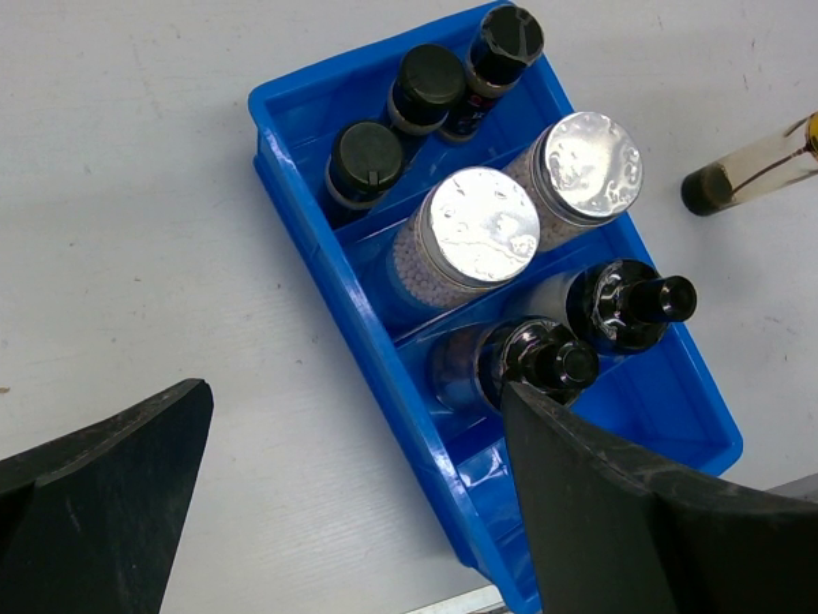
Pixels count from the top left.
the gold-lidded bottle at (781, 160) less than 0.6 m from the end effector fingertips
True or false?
True.

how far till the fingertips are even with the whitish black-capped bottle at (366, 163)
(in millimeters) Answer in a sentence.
Projected onto the approach axis, the distance from the fingertips to the whitish black-capped bottle at (366, 163) comes to 171 mm.

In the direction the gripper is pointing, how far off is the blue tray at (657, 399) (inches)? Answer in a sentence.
The gripper's remaining advance to be level with the blue tray at (657, 399) is 5.2 in.

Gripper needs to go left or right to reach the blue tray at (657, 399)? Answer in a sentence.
The blue tray at (657, 399) is positioned to the gripper's right.

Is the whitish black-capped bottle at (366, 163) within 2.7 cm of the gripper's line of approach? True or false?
False.

